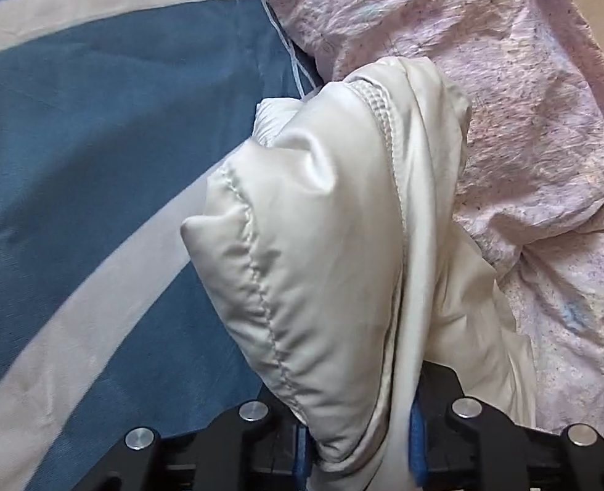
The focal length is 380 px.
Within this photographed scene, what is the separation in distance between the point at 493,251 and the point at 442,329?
284 mm

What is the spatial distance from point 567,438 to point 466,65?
0.309m

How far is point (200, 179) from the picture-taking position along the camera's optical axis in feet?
0.628

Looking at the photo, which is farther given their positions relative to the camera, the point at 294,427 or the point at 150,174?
the point at 150,174

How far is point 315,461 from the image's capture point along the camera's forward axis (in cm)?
8.5

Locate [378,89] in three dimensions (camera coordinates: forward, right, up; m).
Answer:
(0.102, 0.021, 0.045)

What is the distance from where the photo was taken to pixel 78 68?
13.6 cm

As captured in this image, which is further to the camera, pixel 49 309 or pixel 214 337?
pixel 214 337

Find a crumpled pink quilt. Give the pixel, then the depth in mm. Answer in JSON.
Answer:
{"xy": [456, 26], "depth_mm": 267}

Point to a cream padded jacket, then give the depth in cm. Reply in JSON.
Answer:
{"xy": [339, 248], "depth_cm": 7.6}

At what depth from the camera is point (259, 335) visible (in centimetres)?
7.8

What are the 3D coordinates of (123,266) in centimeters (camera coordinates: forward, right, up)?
(14.3, -7.3, -0.8)

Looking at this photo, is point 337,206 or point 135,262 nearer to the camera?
point 337,206

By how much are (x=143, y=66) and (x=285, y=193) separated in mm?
148

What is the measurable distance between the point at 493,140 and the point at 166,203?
27.7 centimetres

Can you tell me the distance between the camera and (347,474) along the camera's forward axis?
8.5cm

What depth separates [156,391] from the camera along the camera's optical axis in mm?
140

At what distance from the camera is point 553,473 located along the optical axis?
0.056 meters

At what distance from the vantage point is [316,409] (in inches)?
3.12
